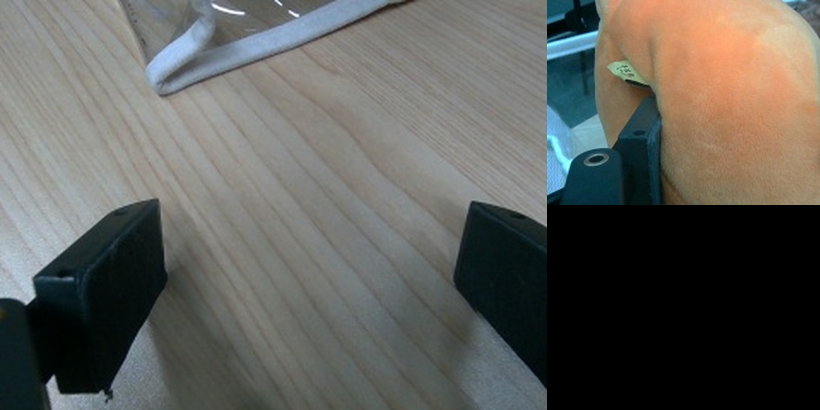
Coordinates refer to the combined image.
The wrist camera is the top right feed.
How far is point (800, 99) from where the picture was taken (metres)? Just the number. 0.077
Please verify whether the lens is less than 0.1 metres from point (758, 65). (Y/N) Y
